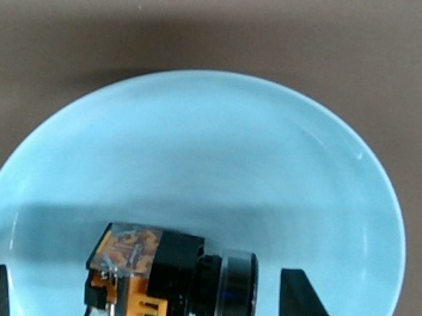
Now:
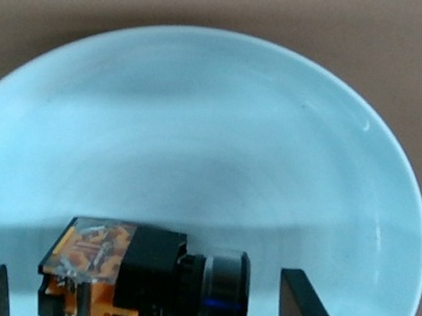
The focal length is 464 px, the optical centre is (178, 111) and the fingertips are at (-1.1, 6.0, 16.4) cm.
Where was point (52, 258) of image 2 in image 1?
[96, 256]
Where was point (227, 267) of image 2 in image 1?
[239, 266]
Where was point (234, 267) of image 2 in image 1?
[245, 266]
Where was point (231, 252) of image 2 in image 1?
[242, 253]
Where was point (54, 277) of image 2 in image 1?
[98, 272]
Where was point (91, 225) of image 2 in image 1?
[124, 230]
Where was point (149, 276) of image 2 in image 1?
[176, 272]
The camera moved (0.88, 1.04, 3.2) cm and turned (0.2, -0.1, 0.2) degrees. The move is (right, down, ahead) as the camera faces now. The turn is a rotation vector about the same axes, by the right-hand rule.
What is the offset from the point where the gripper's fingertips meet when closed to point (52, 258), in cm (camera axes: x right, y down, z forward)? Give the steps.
Match in image 1: (96, 256)
Lens distortion: small
With the camera's turn undone = (96, 256) rotated by (-0.2, 0.1, -0.2) degrees = (97, 258)
Parallax in x = 97 - 52 = 45 px
Pixels from centre = 97 - 178 = -81 px
Depth = (focal length * move right - pixels from centre * move ahead) / parallax = (464 * 0.88 - (-81) * 3.2) / 45 = (408.32 - (-259.2)) / 45 = 667.52 / 45 = 14.8 cm
Right of the camera = (x - centre x) * depth / focal length = (52 - 178) * 14.8 / 464 = -4.0 cm
Down from the camera = (y - centre y) * depth / focal length = (258 - 111) * 14.8 / 464 = 4.7 cm
Offset = (right, down, depth) - fingertips = (-4.0, 4.7, 14.8) - (-1.1, 6.0, 16.4) = (-2.9, -1.3, -1.6) cm
Between the fingers? maybe
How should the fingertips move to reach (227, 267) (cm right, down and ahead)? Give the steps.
Match in image 1: (239, 266)
Lens distortion: small
With the camera's turn undone = (239, 266) rotated by (-0.2, 0.1, -0.2) degrees = (240, 268)
Parallax in x = 240 - 227 = 13 px
Pixels from centre = 240 - 178 = 62 px
Depth = (focal length * move right - pixels from centre * move ahead) / parallax = (464 * 0.88 - 62 * 3.2) / 13 = (408.32 - 198.4) / 13 = 209.92 / 13 = 16.1 cm
Right of the camera = (x - centre x) * depth / focal length = (227 - 178) * 16.1 / 464 = 1.7 cm
Down from the camera = (y - centre y) * depth / focal length = (267 - 111) * 16.1 / 464 = 5.4 cm
Offset = (right, down, depth) - fingertips = (1.7, 5.4, 16.1) - (-1.1, 6.0, 16.4) = (2.8, -0.6, -0.3) cm
Between the fingers? maybe
